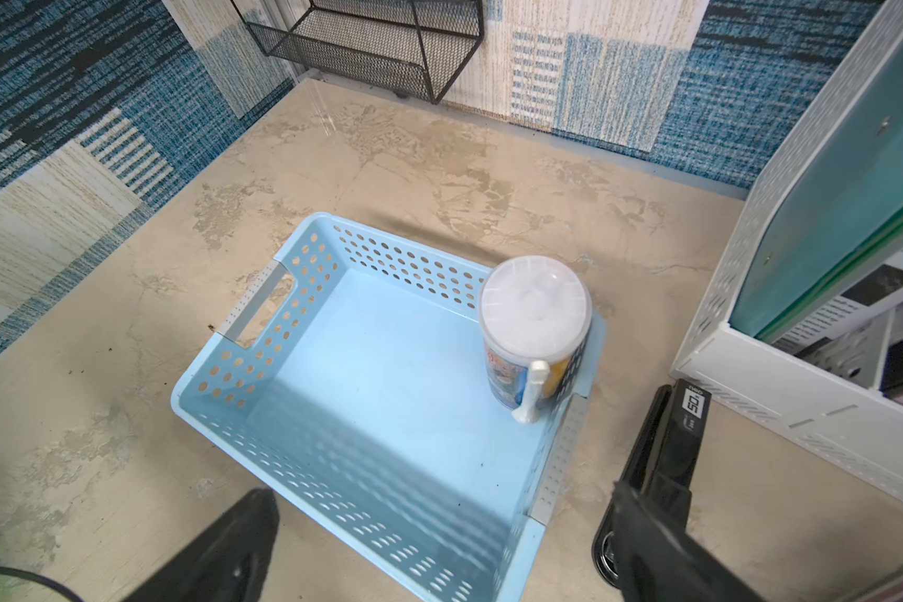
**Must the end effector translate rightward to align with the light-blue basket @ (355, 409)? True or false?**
False

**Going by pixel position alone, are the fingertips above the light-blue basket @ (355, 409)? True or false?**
False

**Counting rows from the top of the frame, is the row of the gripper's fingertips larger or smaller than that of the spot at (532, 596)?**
Smaller

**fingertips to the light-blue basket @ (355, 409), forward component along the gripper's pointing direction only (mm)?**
209 mm

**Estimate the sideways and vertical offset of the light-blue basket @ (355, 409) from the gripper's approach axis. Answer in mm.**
Left 88 mm, then down 149 mm

